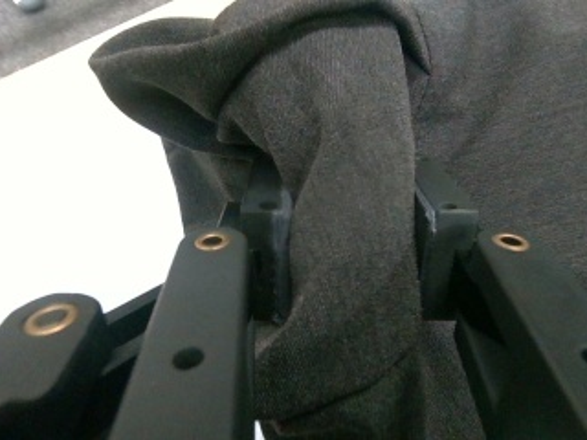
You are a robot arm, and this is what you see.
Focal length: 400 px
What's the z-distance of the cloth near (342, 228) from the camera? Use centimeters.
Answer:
The depth is 8.2 cm.
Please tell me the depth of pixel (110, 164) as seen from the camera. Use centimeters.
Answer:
It's roughly 26.1 cm from the lens.
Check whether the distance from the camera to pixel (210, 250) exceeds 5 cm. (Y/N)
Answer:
Y
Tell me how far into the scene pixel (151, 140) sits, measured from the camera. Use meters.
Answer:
The camera is 0.270 m from pixel (151, 140).
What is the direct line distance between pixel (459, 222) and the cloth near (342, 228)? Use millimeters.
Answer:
Close to 24 mm.
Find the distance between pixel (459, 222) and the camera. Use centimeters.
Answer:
It's about 8.0 cm away.
